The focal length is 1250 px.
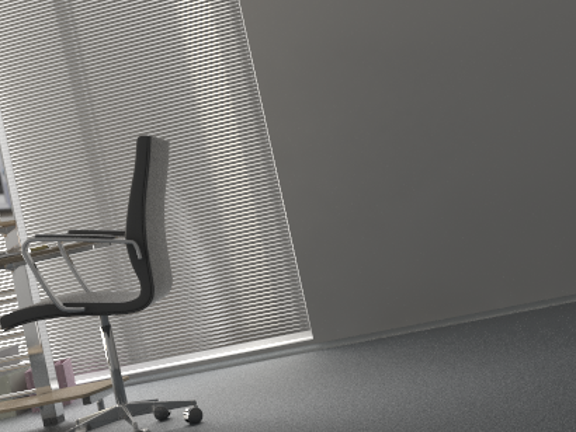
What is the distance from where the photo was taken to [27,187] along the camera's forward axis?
6.38m

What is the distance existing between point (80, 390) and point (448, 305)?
5.63 feet

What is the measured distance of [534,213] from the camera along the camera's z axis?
5624 mm

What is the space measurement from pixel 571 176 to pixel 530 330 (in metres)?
0.90

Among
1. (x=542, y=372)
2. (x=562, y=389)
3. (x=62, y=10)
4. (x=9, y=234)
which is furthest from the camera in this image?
(x=62, y=10)

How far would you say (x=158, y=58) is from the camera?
614cm

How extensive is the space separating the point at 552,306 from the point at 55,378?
2.21 m

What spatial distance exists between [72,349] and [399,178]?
1907 mm

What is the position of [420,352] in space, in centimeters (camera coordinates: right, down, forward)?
(54, 55, 507)

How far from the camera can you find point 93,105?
6248 millimetres

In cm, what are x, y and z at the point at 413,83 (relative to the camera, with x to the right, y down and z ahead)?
(58, -61, 573)

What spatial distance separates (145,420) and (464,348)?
128cm

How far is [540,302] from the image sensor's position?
5631mm

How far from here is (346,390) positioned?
4542mm

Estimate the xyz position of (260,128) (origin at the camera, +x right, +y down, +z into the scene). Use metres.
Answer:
(-0.13, -0.43, 6.02)

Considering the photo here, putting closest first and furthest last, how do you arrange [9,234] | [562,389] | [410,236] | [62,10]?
[562,389], [9,234], [410,236], [62,10]

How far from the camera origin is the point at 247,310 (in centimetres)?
610

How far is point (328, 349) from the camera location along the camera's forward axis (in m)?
5.84

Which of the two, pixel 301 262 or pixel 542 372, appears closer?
pixel 542 372

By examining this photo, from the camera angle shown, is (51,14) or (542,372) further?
(51,14)

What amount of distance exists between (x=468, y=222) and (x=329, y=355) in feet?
2.89

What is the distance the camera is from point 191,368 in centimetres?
611

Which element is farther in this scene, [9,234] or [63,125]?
[63,125]
